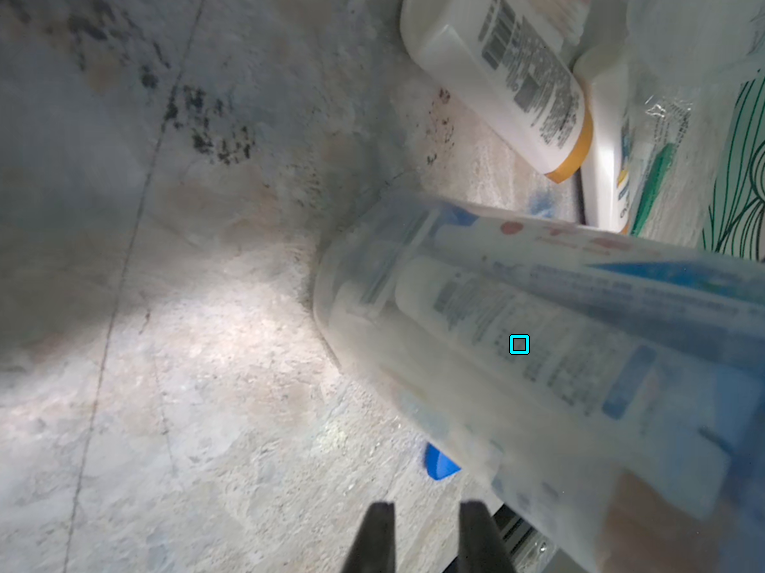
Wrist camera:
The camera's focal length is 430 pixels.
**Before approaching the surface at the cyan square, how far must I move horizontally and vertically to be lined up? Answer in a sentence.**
Move 20 mm to the right and 34 mm up.

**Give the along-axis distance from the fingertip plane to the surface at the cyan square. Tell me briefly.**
13 mm ahead.

